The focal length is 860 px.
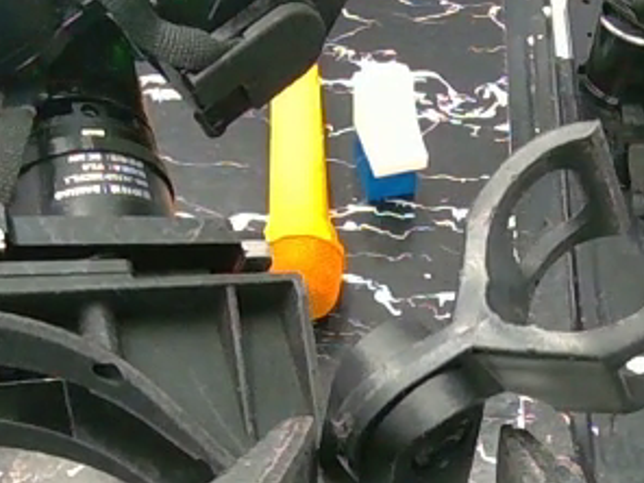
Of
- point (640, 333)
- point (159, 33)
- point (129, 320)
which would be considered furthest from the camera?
point (159, 33)

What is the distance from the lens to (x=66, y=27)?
0.933ft

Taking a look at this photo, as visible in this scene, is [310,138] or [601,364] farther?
[310,138]

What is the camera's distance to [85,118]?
0.294 meters

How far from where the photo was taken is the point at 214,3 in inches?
11.80

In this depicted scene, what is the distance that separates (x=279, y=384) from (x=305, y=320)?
0.071 ft

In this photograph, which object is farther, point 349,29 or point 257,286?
point 349,29

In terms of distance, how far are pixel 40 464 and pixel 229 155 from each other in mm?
232

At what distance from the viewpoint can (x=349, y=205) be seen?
544 millimetres

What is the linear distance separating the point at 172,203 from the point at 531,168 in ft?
0.591

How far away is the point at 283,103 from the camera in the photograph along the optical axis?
55.7cm

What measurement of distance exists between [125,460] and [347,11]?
472 mm

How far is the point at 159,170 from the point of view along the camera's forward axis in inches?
11.92

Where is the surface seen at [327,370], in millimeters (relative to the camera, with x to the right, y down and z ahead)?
(3, 72, 467)

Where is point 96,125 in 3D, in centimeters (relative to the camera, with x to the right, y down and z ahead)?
(-7.3, -3.7, 29.4)

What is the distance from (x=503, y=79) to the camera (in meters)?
0.618

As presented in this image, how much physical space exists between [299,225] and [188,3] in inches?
7.31

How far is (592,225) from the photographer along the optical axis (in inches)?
6.22

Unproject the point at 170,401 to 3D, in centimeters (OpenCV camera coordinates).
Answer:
(-4.2, 4.6, 24.3)

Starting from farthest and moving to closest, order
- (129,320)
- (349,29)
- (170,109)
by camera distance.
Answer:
(349,29) > (170,109) > (129,320)

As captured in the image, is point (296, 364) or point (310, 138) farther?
point (310, 138)

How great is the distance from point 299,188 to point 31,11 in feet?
0.794

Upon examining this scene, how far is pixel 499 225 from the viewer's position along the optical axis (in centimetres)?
13.9
